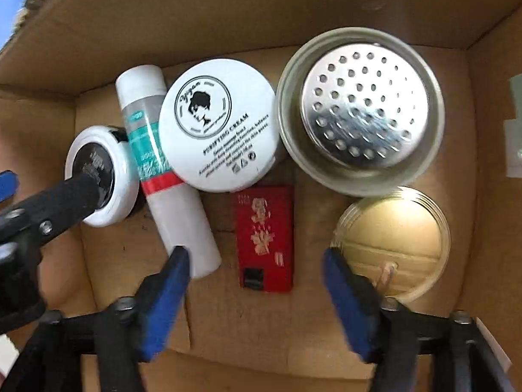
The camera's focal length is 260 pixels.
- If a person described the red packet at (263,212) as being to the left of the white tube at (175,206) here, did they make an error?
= yes
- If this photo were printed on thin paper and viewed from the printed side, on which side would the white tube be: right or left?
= left
